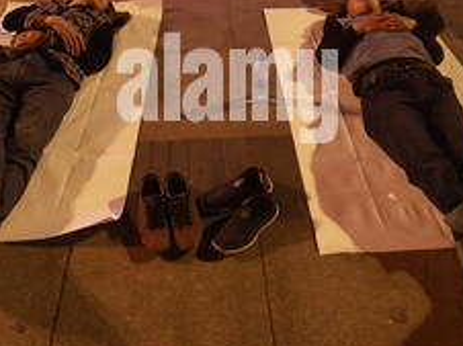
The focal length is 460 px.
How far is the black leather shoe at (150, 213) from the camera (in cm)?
230.4
